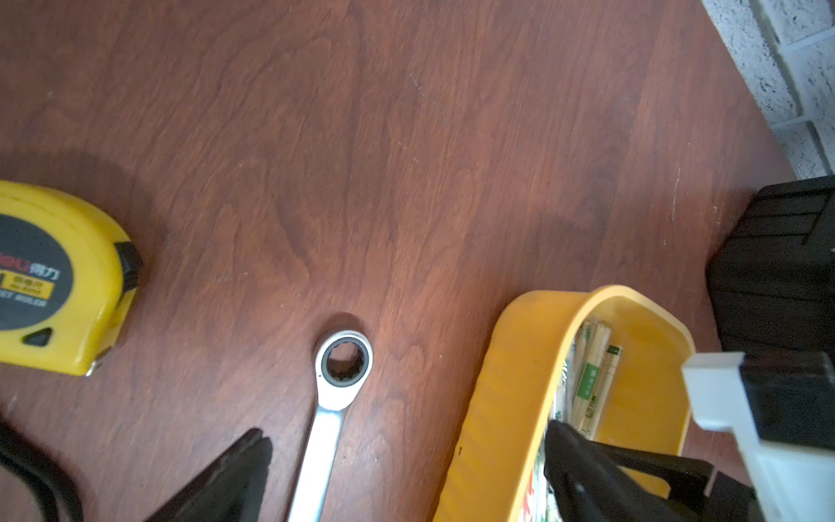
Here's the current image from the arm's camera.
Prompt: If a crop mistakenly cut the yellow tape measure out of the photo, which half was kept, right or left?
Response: right

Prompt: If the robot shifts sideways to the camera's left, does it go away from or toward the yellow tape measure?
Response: toward

